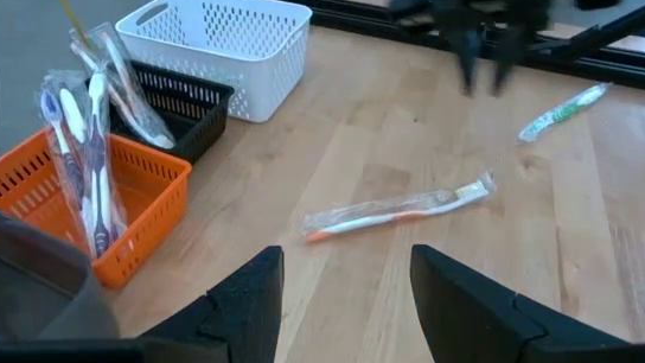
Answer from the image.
Q1. Work out how far left or right the orange bin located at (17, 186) is from the claw.
A. left 26.5 centimetres B. right 26.5 centimetres
A1. A

Q2. find the forward offset of the orange bin from the fingertips along the gripper's axis
A. 13.2 centimetres B. 21.5 centimetres C. 35.1 centimetres D. 57.2 centimetres
A2. B

